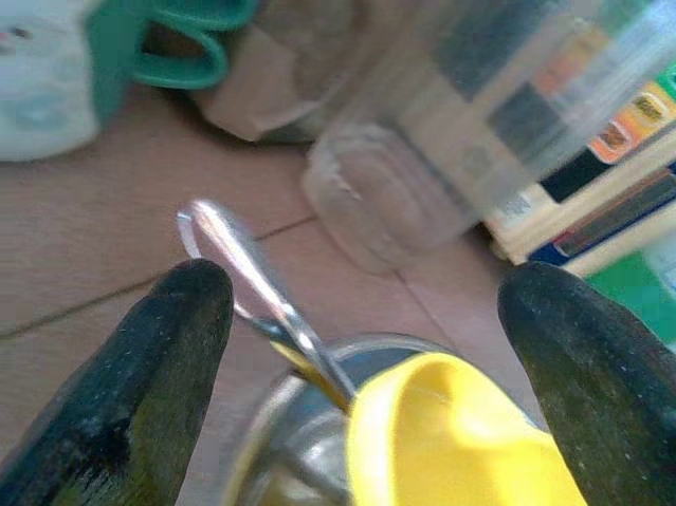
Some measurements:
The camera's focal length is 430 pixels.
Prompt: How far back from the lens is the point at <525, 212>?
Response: 26.8 centimeters

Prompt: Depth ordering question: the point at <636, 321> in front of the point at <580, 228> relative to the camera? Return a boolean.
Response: true

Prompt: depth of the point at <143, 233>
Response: 15.5 centimeters

